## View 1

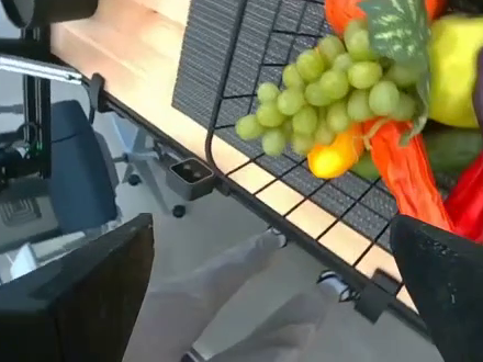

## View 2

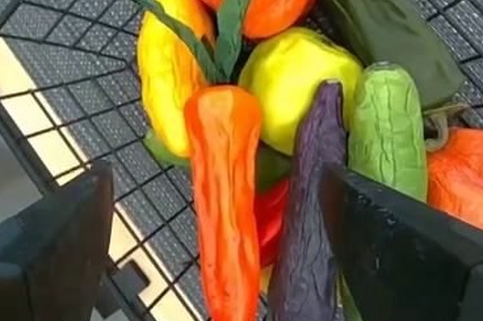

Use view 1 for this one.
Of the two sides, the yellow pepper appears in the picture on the right.
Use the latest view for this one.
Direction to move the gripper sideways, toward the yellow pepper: left.
